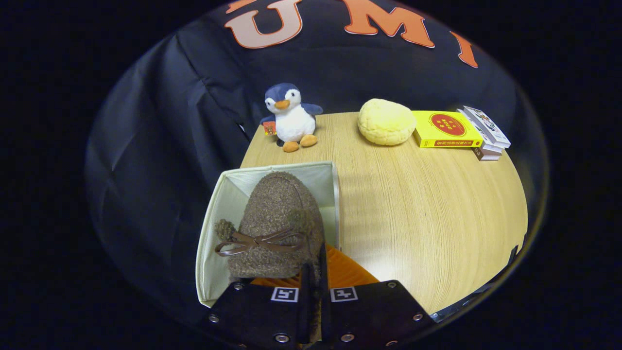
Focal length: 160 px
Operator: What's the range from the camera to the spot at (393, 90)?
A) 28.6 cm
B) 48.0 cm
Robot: B)
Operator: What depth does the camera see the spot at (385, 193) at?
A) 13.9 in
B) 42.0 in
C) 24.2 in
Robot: A)
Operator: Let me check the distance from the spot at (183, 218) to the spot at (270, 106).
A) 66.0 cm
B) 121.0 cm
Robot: A)
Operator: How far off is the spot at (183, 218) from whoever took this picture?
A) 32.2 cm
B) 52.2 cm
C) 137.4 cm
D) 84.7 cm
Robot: B)
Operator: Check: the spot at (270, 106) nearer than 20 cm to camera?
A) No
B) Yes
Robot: A)
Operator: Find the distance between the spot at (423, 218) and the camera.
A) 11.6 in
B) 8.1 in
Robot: A)
